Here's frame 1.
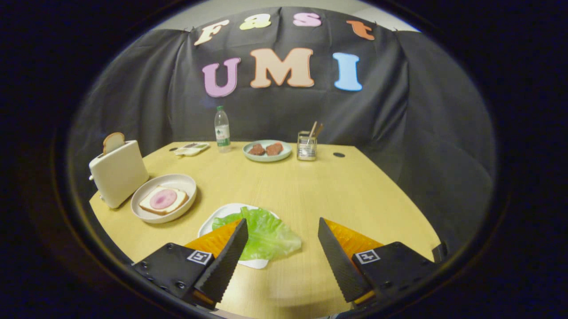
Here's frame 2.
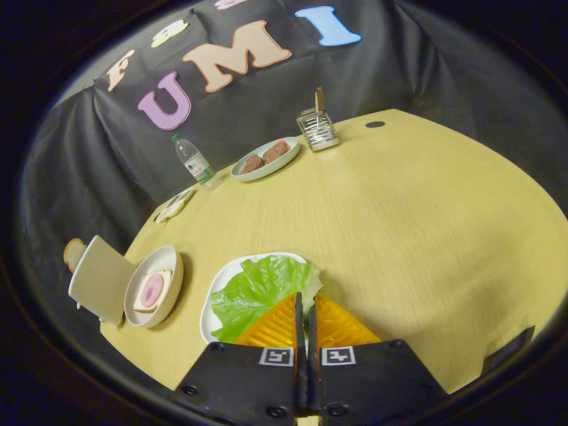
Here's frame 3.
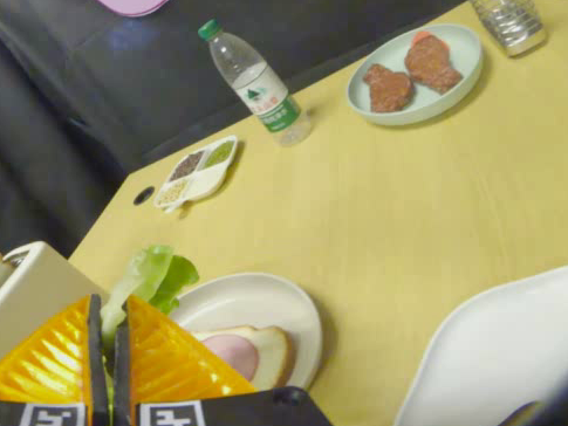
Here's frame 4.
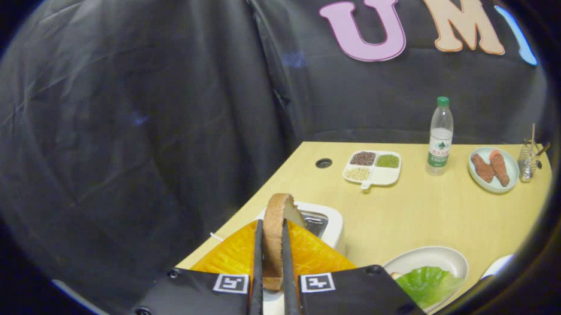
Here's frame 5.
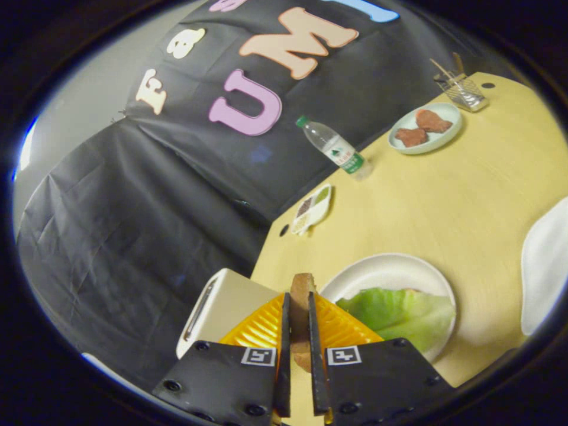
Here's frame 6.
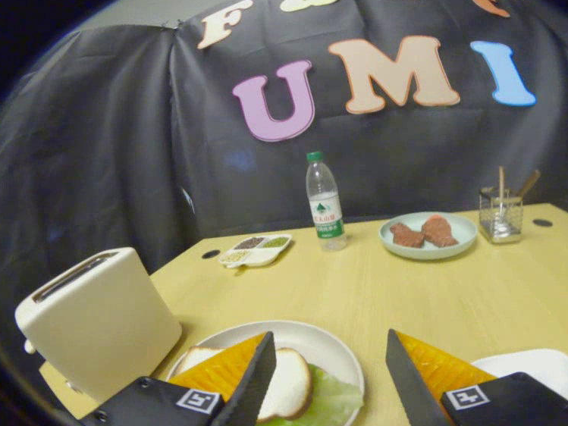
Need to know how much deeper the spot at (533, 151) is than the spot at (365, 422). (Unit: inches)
13.1
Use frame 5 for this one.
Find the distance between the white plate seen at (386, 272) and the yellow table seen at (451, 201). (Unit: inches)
6.1
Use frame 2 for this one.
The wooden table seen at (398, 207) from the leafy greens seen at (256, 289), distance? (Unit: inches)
8.0
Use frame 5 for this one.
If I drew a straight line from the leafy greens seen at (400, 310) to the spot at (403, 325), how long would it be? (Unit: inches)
0.8
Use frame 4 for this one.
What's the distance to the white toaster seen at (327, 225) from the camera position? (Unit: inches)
8.7
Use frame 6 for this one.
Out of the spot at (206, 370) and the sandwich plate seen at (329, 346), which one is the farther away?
sandwich plate seen at (329, 346)
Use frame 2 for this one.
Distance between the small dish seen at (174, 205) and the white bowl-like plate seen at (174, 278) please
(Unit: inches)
18.9
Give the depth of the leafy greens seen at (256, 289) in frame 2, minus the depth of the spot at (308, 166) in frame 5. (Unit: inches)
-26.5
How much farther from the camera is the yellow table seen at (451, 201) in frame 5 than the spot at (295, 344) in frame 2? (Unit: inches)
4.9
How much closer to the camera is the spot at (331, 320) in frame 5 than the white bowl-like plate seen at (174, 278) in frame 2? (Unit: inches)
6.4
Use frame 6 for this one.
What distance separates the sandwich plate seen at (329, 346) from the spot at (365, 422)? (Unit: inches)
4.2
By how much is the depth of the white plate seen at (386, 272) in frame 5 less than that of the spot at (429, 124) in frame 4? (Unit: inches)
16.1
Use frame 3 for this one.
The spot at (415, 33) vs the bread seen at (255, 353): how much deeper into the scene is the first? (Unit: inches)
9.8
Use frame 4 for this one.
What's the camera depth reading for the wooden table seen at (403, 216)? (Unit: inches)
14.3
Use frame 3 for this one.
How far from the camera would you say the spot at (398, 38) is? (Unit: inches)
22.1
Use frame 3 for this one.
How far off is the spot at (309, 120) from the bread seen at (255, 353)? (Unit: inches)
16.3
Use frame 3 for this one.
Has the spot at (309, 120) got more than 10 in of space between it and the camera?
Yes
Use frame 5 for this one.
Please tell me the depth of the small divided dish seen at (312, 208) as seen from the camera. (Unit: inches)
22.6
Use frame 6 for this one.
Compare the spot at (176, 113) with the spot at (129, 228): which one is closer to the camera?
spot at (129, 228)
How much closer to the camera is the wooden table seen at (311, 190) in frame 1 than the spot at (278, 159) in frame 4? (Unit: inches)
20.6
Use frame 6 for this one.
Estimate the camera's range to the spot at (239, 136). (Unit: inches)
36.4
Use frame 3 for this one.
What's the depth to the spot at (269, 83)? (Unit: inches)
20.7
